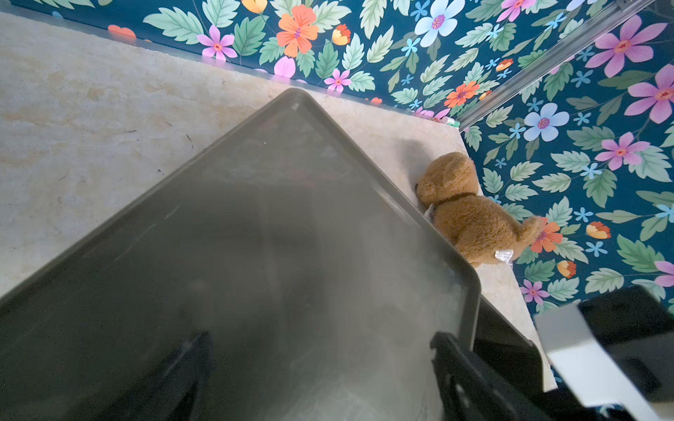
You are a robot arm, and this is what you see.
[request] Compute the distance from the fingertips to the brown teddy bear. Use cm. Answer in JSON.
[reply] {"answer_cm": 43.0}
